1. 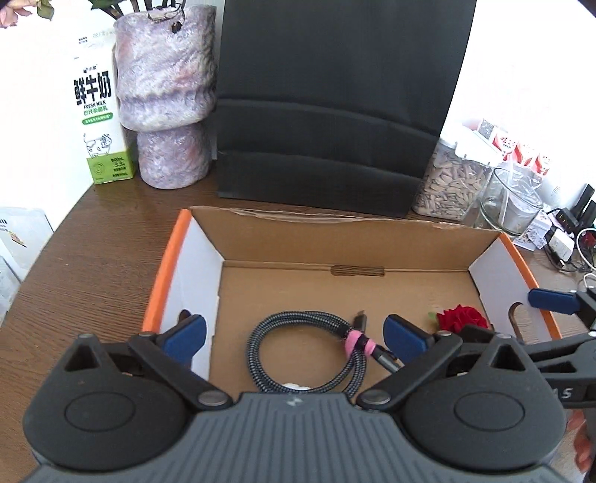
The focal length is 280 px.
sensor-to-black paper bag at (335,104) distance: 26.8 centimeters.
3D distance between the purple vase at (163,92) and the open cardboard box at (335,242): 24.4 centimeters.
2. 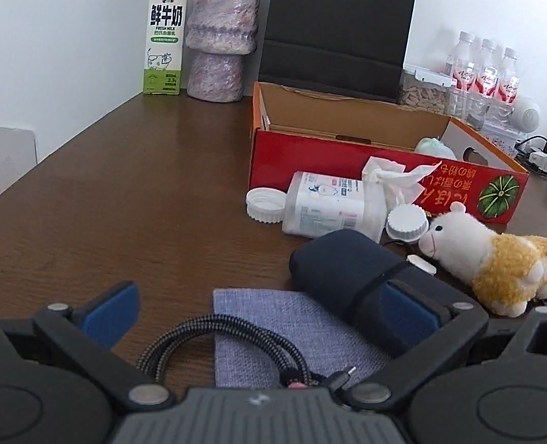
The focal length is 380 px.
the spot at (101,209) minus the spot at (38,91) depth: -45.2 centimeters.
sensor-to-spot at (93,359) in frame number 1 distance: 6.9 centimeters.
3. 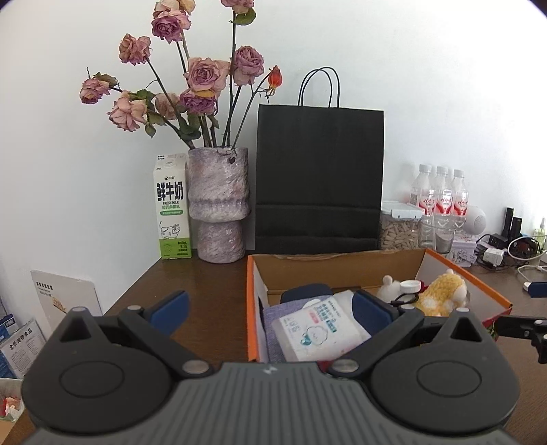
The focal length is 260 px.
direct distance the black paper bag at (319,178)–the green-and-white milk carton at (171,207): 31.7 centimeters.
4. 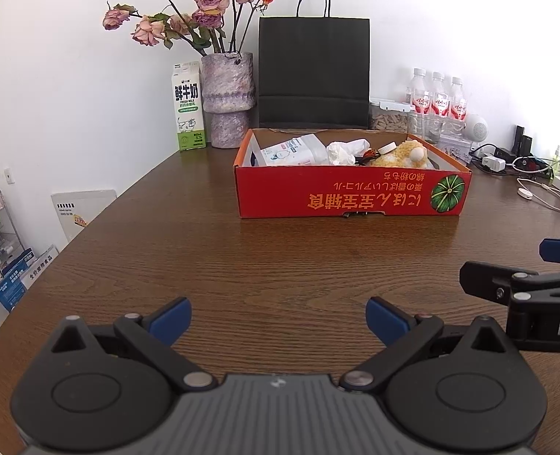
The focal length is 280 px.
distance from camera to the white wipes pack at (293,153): 32.5 centimeters.
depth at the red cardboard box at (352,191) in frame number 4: 33.0 centimeters.
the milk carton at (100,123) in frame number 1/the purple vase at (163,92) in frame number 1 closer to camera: The purple vase.
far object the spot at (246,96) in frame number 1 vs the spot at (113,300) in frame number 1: The spot at (246,96) in frame number 1.
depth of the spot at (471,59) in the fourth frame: 53.8 centimeters.
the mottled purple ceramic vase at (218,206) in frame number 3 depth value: 49.2 centimeters.
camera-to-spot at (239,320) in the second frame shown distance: 21.3 centimeters.
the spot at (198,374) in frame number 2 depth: 19.9 centimeters.
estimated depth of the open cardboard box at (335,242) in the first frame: 25.3 centimeters.
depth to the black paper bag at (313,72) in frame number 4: 54.7 centimeters.
